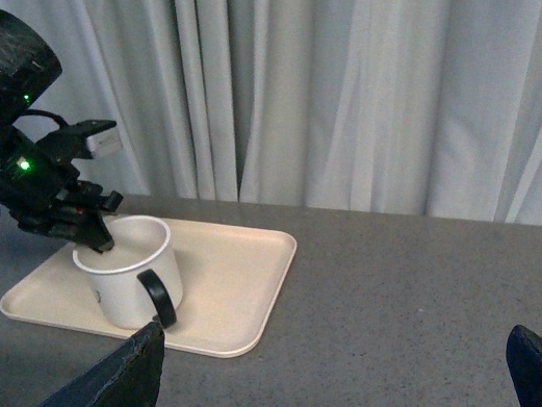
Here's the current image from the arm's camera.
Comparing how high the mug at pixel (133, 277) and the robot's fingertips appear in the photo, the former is higher.
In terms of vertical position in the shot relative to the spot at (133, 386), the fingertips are further up.
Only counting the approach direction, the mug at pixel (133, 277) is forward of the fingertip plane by 25 cm.
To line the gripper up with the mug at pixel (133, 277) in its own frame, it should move 17 cm left and 16 cm down.
